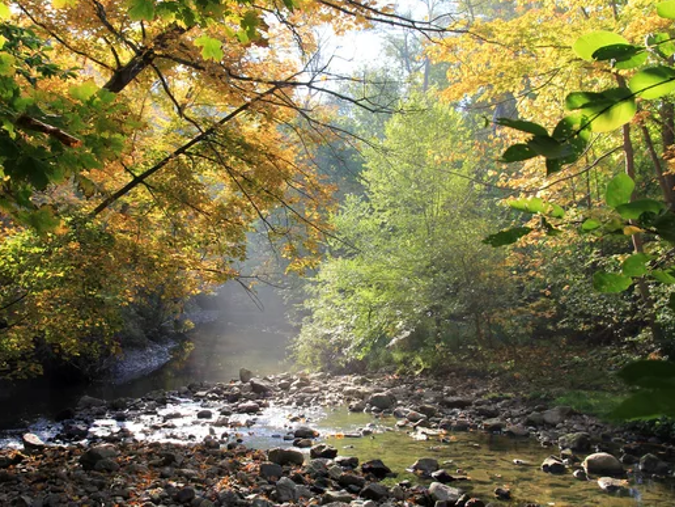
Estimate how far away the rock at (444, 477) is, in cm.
786.3
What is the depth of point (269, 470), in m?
7.951
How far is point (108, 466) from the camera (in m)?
7.844
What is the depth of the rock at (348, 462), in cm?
864.1
